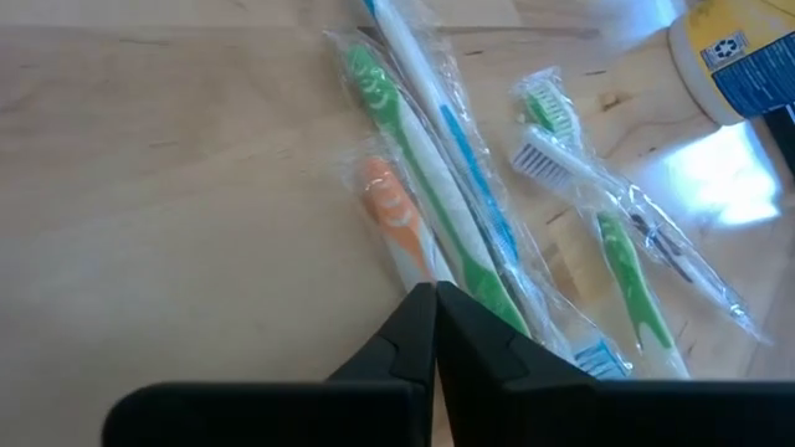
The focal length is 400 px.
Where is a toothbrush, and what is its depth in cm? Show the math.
Pixel: (393, 211)
Edge pixels: (382, 235), (420, 216)
Apparent span = sqrt((420 - 382)^2 + (235 - 216)^2) = 42 px
Real span ≈ 1.3 cm
Distance from the camera = focal length * real span / apparent span = 400 * 1.3 / 42 = 12.4 cm
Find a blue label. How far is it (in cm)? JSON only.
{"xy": [754, 82], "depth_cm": 29.9}
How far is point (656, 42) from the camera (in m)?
0.317
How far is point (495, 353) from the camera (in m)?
0.066
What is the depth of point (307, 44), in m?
0.125
